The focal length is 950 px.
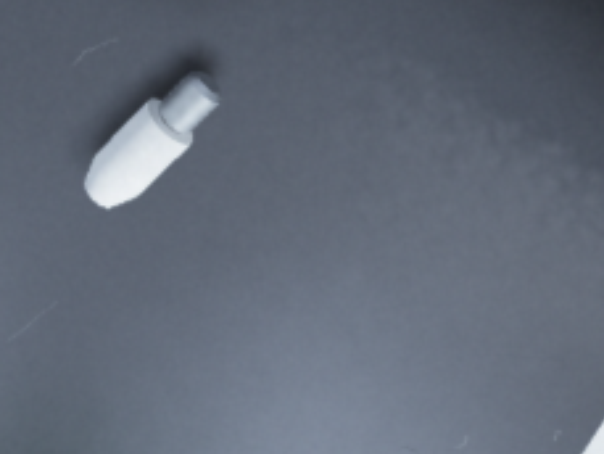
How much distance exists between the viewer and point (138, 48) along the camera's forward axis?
0.716 feet

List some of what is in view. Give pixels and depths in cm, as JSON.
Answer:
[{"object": "plug", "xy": [151, 141], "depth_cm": 21.8}]

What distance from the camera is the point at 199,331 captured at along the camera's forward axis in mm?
273

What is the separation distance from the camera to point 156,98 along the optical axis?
0.227m

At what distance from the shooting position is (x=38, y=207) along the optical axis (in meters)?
0.243

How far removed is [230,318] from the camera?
27.1 cm

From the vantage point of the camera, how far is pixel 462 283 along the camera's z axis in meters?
0.269

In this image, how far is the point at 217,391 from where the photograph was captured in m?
0.288

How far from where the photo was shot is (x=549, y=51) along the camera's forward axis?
0.751 ft
